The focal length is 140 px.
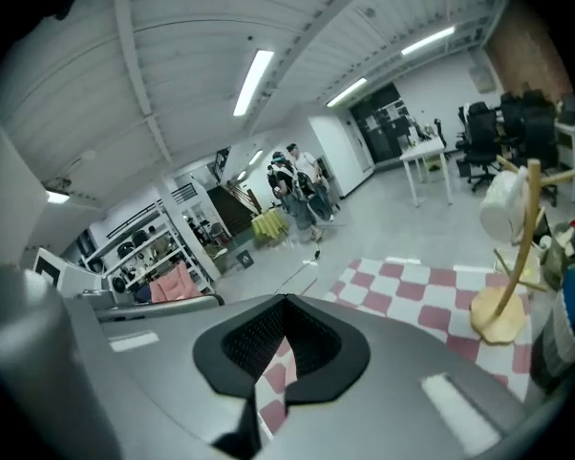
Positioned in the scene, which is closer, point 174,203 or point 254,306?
point 254,306

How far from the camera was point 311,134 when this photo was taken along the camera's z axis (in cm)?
323.1

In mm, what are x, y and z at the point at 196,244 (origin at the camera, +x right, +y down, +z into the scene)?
(-1997, 334, 2864)

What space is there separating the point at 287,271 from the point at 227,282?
1364 millimetres

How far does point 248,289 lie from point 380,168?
5.387 m

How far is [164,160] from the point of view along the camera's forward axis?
2.318 metres

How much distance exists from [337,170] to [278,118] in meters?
2.129

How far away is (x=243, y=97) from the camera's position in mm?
1492

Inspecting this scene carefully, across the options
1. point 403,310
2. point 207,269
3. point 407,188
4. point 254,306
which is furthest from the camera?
point 207,269

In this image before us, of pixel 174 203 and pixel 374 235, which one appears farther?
pixel 174 203

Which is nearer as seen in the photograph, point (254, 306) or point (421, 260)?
point (254, 306)

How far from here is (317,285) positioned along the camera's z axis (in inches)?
60.61

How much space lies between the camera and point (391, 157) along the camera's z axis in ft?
13.025

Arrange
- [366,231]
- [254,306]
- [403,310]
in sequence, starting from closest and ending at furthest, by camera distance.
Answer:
[254,306]
[403,310]
[366,231]

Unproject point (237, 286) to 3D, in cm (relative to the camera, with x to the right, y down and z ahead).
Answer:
(-85.7, 97.6, 231.9)

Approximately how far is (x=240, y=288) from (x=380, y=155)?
5.715m

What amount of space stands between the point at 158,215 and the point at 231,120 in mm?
2420

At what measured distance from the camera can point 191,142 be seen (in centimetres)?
239.8

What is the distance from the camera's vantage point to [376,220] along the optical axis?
203.5 cm

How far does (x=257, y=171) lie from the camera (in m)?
5.189

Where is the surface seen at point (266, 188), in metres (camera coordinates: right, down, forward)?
(-0.751, -1.516, 5.114)

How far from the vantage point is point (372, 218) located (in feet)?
7.099

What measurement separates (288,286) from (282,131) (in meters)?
4.145
